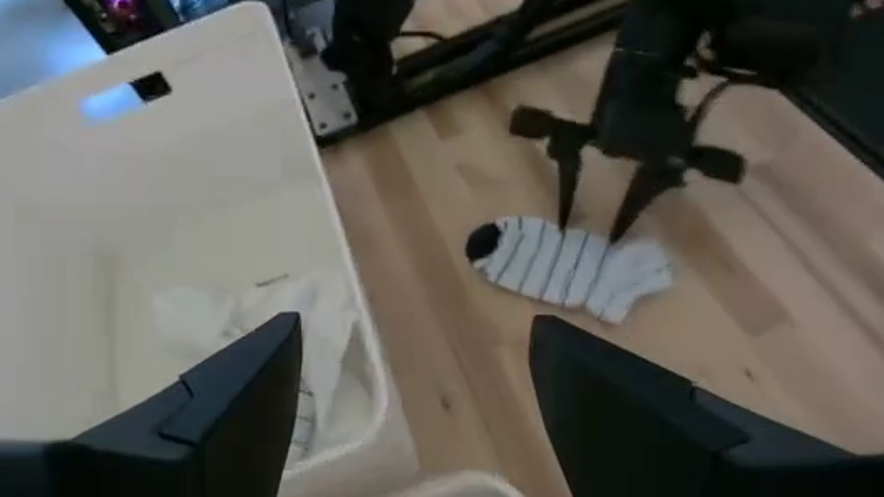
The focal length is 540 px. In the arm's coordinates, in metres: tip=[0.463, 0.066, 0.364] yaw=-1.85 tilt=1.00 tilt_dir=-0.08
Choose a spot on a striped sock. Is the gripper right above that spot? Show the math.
Striped sock: at (573, 261)
Spot straight below the gripper: (498, 477)
Gap right in the picture ~ 0.072 m
Gap up in the picture ~ 0.220 m
Picture right, in the arm's axes = (cos(yaw), sin(yaw)) = (cos(-1.85), sin(-1.85)) = (-0.276, -0.961)
Picture up, in the arm's axes = (-sin(yaw), cos(yaw)) = (0.961, -0.276)
Move = gap right * picture right + gap up * picture up = 0.072 * (-0.276, -0.961) + 0.220 * (0.961, -0.276) = (0.192, -0.130) m
Target = tip + move = (0.463, 0.066) + (0.192, -0.130) = (0.655, -0.064) m
Distance to move = sqrt(0.192**2 + (-0.130)**2) = 0.232 m
Lined up (within 0.02 m)? 0.232 >= 0.02, so no
